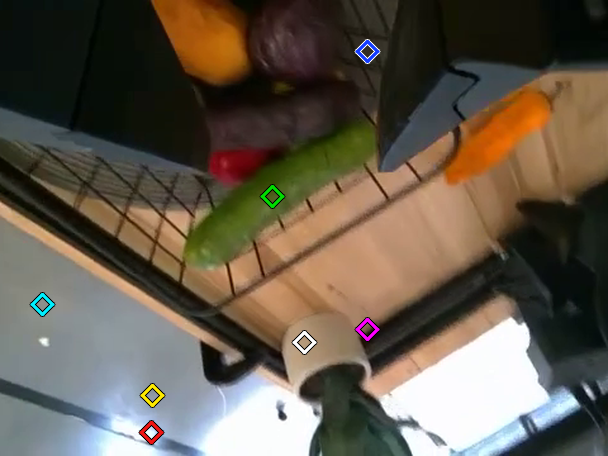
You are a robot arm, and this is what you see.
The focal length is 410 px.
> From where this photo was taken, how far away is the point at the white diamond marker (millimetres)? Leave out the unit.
499
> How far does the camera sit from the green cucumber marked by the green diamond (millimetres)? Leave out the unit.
283
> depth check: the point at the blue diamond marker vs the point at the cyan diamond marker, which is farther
point at the cyan diamond marker
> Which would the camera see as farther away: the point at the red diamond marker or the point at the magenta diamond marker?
point at the red diamond marker
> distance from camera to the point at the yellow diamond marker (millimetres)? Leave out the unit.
1949
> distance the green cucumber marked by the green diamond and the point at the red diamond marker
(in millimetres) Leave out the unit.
2250
